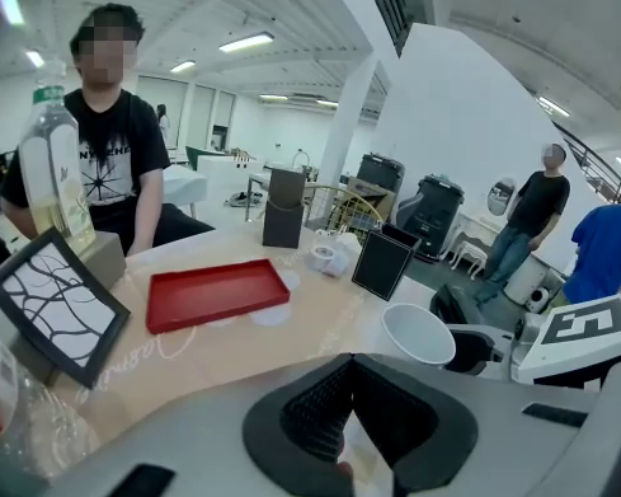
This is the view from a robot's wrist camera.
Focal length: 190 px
Question: How far away from the viewer does pixel (366, 277) sit?
Answer: 34.5cm

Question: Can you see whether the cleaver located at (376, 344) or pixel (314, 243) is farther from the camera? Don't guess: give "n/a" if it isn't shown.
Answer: n/a

Question: How far is pixel (207, 238) away from the cup located at (418, 336)? Don't guess: give "n/a" if it isn't shown.
Answer: 42.8cm

Question: How far is pixel (438, 159) from me, looking through this camera?
Answer: 223.1cm

